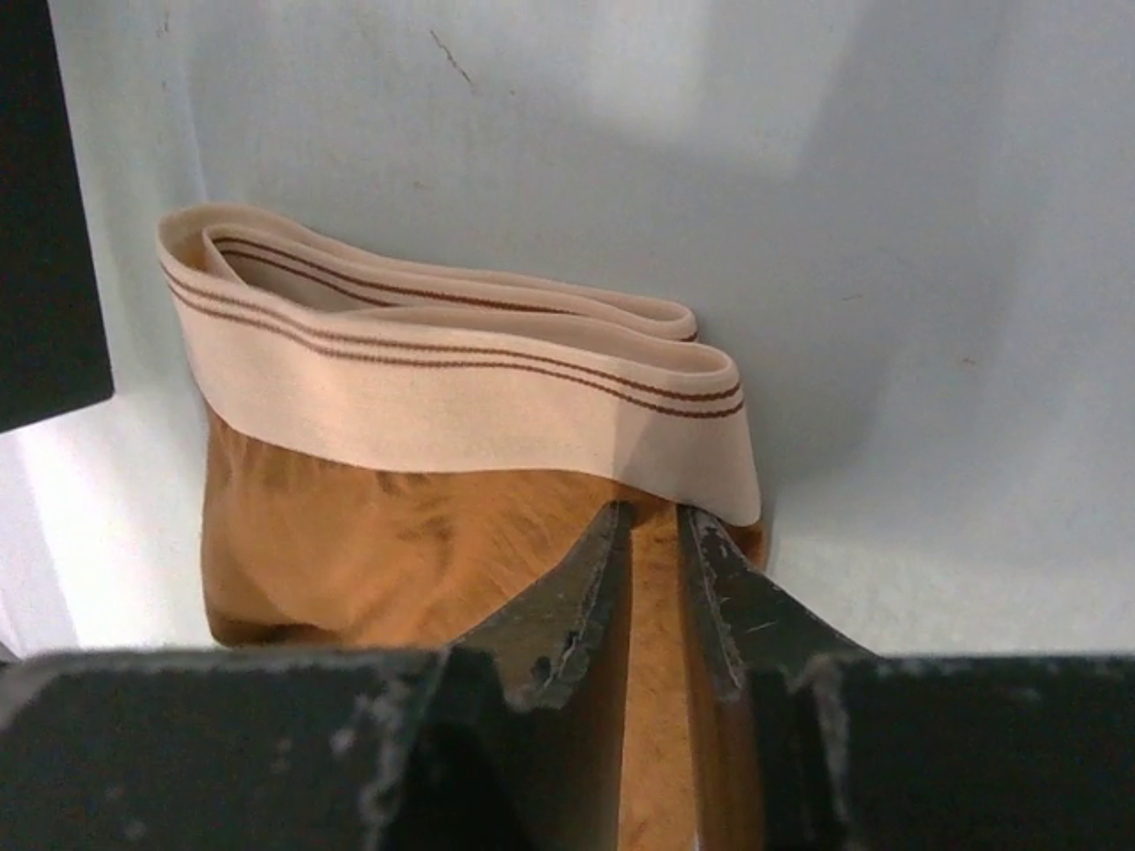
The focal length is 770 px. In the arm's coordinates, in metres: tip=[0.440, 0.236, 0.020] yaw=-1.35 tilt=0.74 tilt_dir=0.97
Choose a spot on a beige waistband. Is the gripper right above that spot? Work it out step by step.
Beige waistband: pixel (392, 364)
Going straight down, the gripper lands at: (668, 505)
Offset right in the image ~ -0.052 m
Offset up in the image ~ 0.027 m
Image right, in the arm's axes = (cos(yaw), sin(yaw)) = (cos(-1.35), sin(-1.35)) = (0.219, -0.976)
Image up, in the arm's axes = (-sin(yaw), cos(yaw)) = (0.976, 0.219)
Move = offset right * image right + offset up * image up = -0.052 * (0.219, -0.976) + 0.027 * (0.976, 0.219) = (0.015, 0.057) m
Target = tip + move = (0.440, 0.236) + (0.015, 0.057) = (0.455, 0.293) m
Length of the move = sqrt(0.015**2 + 0.057**2) = 0.059 m
Lined up (within 0.02 m)? 0.059 >= 0.02, so no
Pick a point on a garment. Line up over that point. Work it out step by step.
Garment: pixel (449, 403)
Going straight down, the gripper lands at: (668, 505)
Offset right in the image ~ -0.042 m
Offset up in the image ~ 0.020 m
Image right, in the arm's axes = (cos(yaw), sin(yaw)) = (cos(-1.35), sin(-1.35)) = (0.219, -0.976)
Image up, in the arm's axes = (-sin(yaw), cos(yaw)) = (0.976, 0.219)
Move = offset right * image right + offset up * image up = -0.042 * (0.219, -0.976) + 0.020 * (0.976, 0.219) = (0.010, 0.045) m
Target = tip + move = (0.440, 0.236) + (0.010, 0.045) = (0.450, 0.281) m
Length of the move = sqrt(0.010**2 + 0.045**2) = 0.046 m
Lined up to begin with (within 0.02 m)? 0.046 >= 0.02, so no
